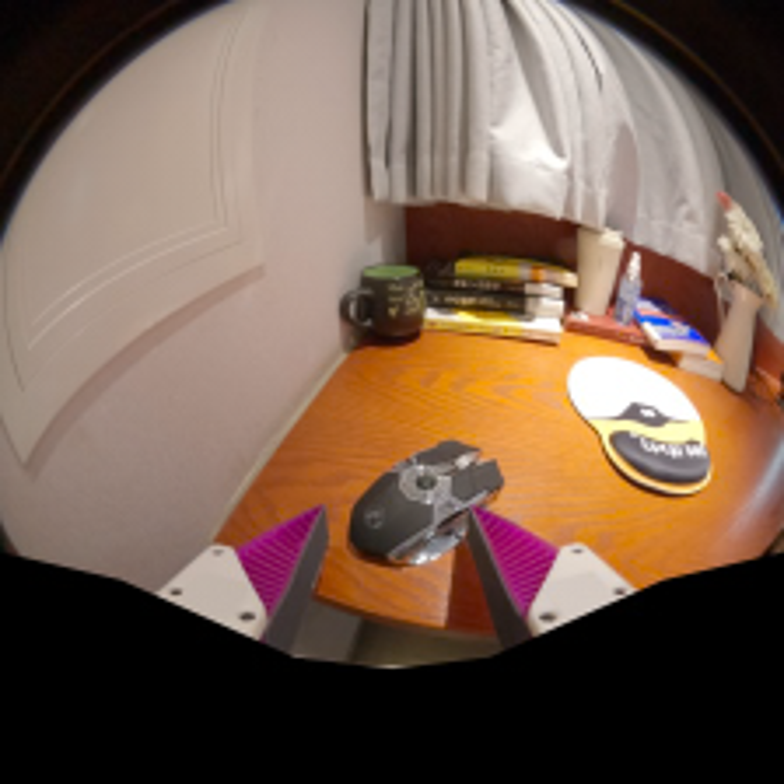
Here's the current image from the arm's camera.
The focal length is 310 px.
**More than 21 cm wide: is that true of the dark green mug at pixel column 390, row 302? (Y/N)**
N

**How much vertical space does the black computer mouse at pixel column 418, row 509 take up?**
It stands 3.4 cm high.

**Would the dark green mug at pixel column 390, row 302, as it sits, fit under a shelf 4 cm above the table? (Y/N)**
N

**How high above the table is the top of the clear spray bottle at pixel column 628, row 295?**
Its top is 14.9 cm up.

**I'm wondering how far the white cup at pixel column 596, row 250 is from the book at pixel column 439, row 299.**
I'd say 29.1 cm.

